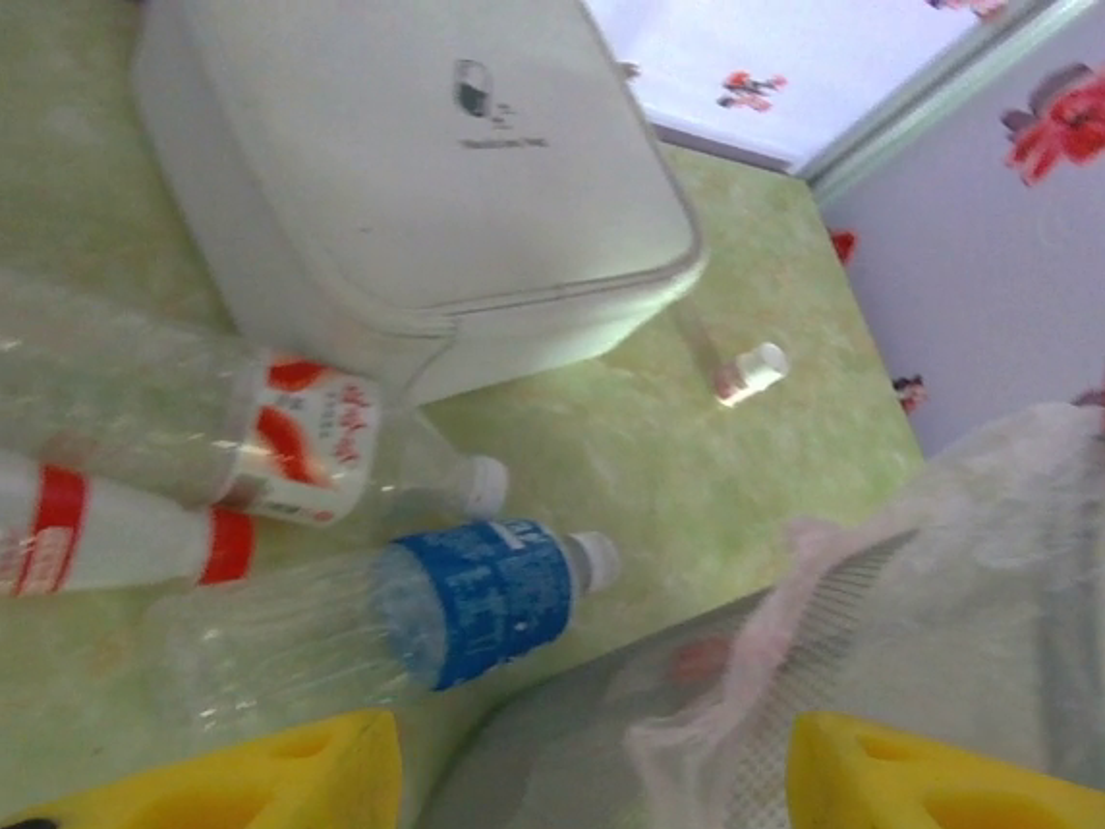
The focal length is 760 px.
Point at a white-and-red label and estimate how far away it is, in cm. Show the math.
Location: (302, 468)
Edges: (283, 519), (335, 369)
Size in the image = √((335 − 283)² + (519 − 369)²) = 159 px
Physical size ≈ 6.4 cm
Distance from the camera = focal length × physical size ÷ size in the image = 760 × 6.4 ÷ 159 = 30.6 cm
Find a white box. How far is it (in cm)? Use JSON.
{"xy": [431, 198], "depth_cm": 33.6}
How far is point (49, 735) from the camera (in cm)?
26.0
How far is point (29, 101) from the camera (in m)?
0.337
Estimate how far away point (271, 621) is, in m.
0.318
